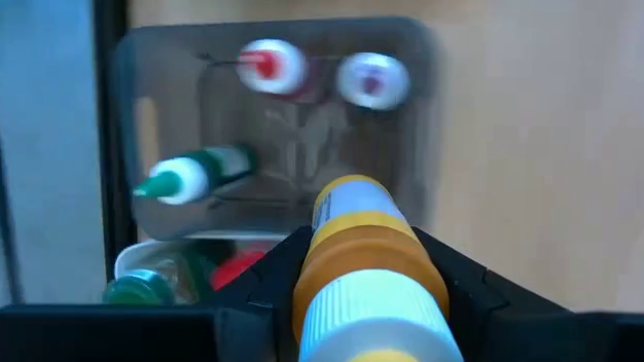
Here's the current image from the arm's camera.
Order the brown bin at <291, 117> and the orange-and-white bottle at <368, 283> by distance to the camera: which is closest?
It looks like the orange-and-white bottle is nearer.

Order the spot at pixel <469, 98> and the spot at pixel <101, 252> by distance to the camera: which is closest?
It looks like the spot at pixel <469, 98> is nearer.

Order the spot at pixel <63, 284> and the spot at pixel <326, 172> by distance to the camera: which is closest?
It looks like the spot at pixel <326, 172> is nearer.

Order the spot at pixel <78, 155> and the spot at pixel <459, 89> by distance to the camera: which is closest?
It looks like the spot at pixel <459, 89> is nearer.

